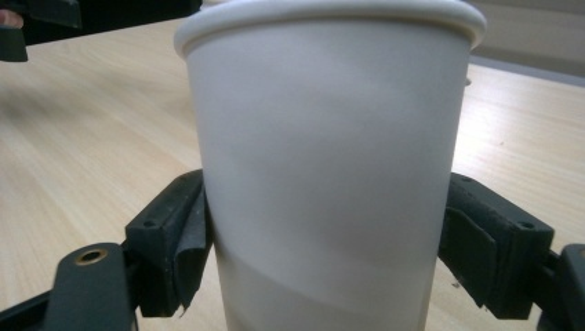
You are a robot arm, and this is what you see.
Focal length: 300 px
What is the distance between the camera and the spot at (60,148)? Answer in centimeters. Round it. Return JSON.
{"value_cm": 25}
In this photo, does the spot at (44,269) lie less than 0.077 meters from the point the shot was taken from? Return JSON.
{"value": false}
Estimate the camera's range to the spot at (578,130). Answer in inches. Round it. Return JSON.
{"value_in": 10}
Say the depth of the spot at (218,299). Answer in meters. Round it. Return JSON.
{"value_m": 0.15}
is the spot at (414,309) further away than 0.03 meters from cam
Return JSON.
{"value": true}
